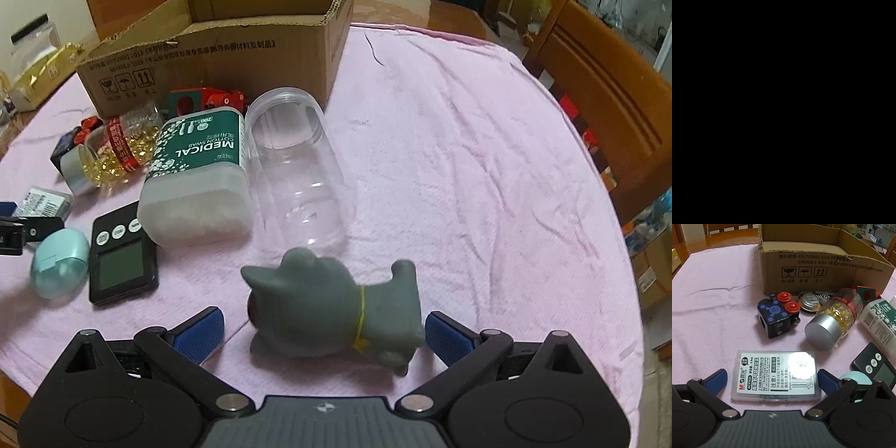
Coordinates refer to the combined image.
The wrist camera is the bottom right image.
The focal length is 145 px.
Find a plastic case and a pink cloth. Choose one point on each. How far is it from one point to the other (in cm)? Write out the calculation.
Plastic case: at (775, 375), depth ≈ 13.9 cm
Pink cloth: at (700, 314), depth ≈ 20.1 cm
Offset in the image plane ≈ 13.5 cm
Depth offset = 20.1 - 13.9 = 6.2 cm
Total distance = sqrt(offset in the image plane^2 + depth offset^2) = sqrt(13.5^2 + 6.2^2) = 14.9 cm
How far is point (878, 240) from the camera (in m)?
2.708
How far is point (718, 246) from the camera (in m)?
0.368
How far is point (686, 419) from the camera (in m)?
0.048
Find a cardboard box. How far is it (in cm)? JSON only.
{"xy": [822, 269], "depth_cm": 18.8}
